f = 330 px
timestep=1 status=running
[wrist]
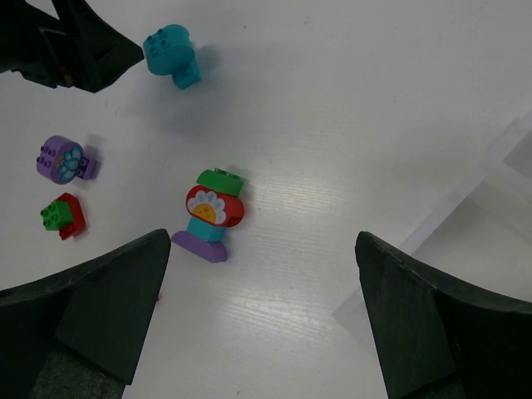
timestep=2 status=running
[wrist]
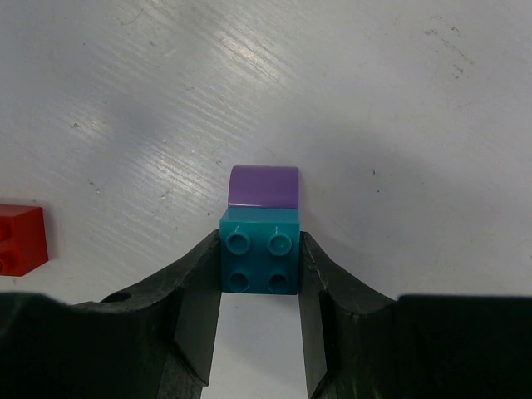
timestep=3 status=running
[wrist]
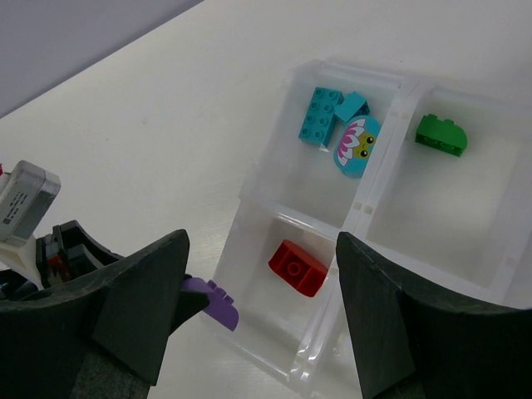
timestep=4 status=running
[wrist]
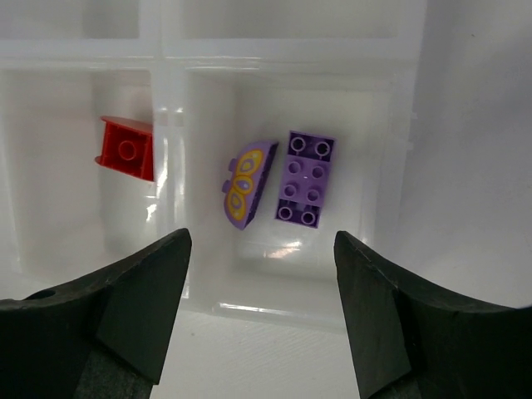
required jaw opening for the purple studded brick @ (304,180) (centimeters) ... 3.1
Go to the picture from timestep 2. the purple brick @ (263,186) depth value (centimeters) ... 14.6
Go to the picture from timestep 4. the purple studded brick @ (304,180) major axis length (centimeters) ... 6.1
